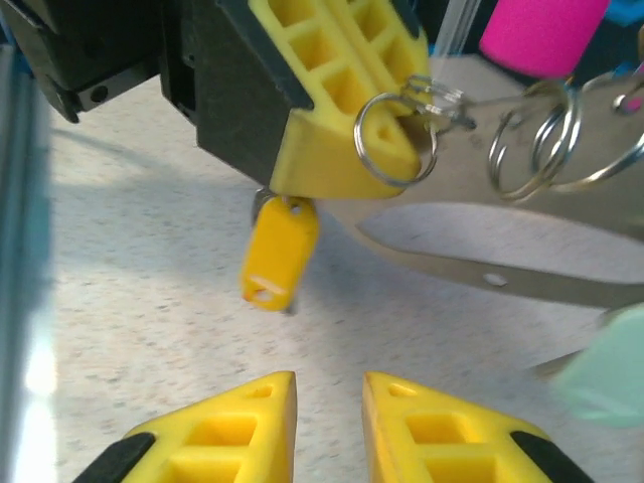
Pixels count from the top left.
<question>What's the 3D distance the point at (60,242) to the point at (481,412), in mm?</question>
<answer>336 millimetres</answer>
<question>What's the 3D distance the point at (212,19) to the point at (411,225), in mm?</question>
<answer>320 millimetres</answer>
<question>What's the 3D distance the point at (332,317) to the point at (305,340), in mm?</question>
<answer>29 millimetres</answer>
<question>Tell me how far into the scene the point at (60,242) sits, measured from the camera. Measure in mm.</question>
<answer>308 millimetres</answer>
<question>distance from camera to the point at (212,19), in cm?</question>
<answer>8 centimetres</answer>
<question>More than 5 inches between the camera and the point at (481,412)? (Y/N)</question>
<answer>N</answer>
